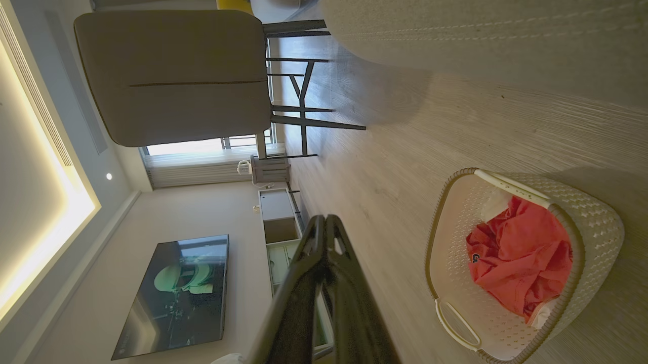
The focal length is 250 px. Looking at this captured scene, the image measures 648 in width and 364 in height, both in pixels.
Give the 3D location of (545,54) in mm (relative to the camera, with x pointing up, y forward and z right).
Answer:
(76, 147, 135)

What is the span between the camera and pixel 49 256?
6.866ft

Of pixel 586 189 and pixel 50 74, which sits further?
pixel 50 74

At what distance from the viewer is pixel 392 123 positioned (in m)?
0.91

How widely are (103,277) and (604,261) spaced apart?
11.185 feet

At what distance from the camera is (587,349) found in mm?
373

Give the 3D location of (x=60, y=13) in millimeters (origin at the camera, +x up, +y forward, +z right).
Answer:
(1729, 2419, -2726)

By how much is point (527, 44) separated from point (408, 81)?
692 millimetres

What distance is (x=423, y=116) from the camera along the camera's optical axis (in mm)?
729

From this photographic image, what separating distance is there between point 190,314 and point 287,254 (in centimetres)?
92.4

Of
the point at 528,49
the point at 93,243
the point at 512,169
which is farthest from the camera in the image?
the point at 93,243

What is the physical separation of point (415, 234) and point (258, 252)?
212.1 centimetres

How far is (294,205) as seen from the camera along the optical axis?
2705mm

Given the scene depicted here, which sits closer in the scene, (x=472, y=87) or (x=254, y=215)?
(x=472, y=87)

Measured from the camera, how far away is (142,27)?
714mm

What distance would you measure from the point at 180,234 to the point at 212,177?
3.230 feet

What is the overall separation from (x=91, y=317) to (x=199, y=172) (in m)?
1.96

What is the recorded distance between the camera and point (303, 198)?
2895 millimetres

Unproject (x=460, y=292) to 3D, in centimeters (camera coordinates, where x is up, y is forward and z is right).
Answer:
(-23.3, 50.8, 28.1)

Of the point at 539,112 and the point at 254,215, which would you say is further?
the point at 254,215

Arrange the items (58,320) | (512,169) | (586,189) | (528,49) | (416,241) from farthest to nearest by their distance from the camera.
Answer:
(58,320) → (416,241) → (512,169) → (586,189) → (528,49)

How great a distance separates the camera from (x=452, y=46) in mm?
201

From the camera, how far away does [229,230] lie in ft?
9.49
